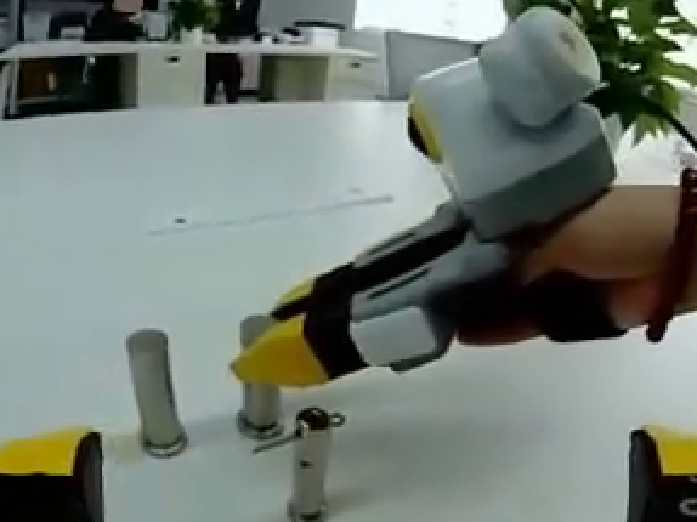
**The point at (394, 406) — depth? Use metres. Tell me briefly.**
0.290 metres from the camera.

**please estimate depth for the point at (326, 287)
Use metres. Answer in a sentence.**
It's about 0.248 metres away.

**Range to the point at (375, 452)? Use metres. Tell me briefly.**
0.256 metres or so.

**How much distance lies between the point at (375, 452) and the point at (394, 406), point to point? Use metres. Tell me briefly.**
0.039 metres

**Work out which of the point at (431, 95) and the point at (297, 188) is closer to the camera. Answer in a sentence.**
The closer one is the point at (431, 95).

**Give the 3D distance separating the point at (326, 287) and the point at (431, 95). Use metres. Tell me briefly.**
About 0.105 metres, straight-line.

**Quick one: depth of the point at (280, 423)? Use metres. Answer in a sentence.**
The point at (280, 423) sits about 0.262 metres away.

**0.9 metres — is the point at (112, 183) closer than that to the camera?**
Yes.

